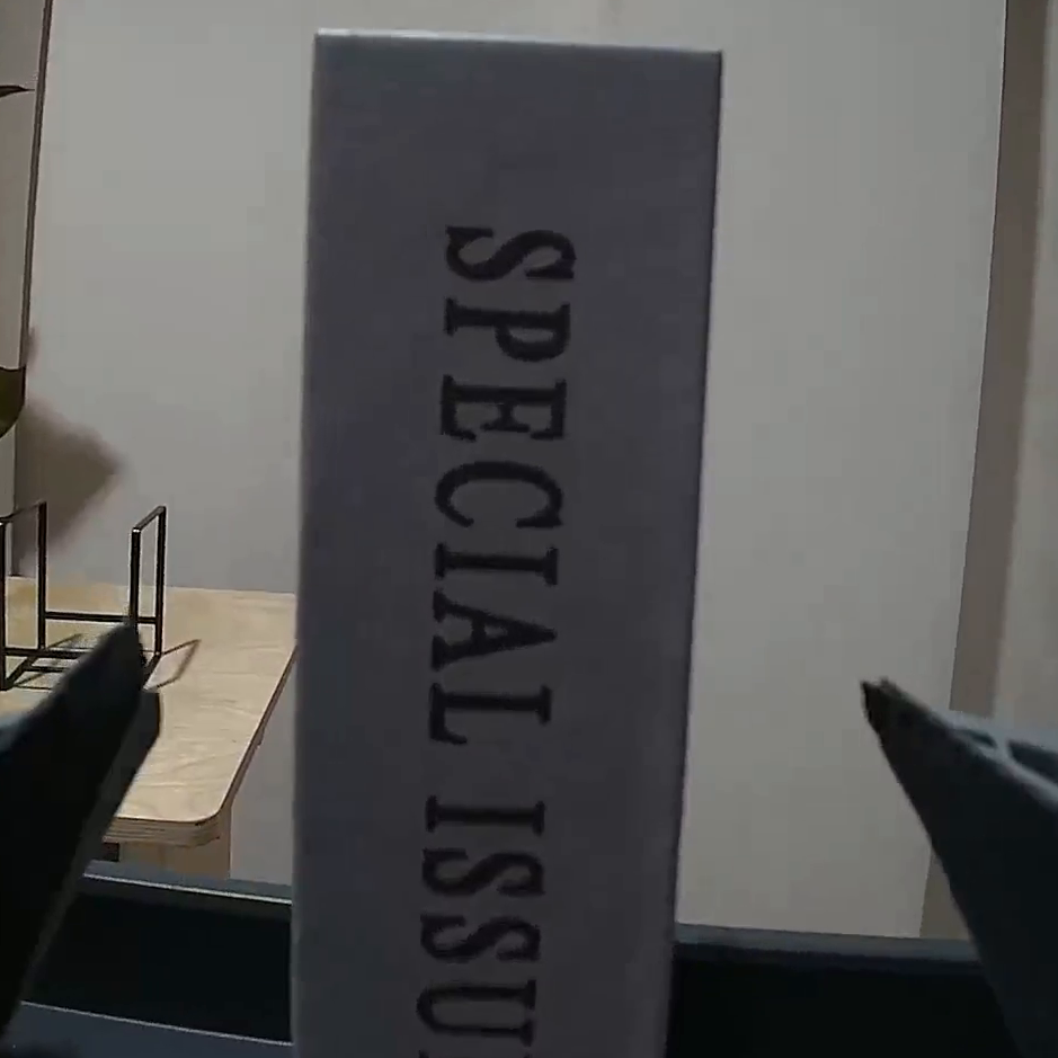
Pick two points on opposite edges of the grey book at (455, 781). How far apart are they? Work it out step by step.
Real size ≈ 3.8 cm
Edges: (298, 775), (680, 791)
Size in the image = √((680 − 298)² + (791 − 775)²) = 382 px
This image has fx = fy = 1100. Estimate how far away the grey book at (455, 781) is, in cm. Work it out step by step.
Depth = focal length × real size ÷ size in the image = 1100 × 3.8 ÷ 382 = 10.9 cm
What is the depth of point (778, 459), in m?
1.36
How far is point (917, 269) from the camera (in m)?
1.36
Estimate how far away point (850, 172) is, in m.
1.35
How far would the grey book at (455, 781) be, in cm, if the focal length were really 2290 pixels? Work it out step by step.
Depth = focal length × real size ÷ size in the image = 2290 × 3.8 ÷ 382 = 22.8 cm
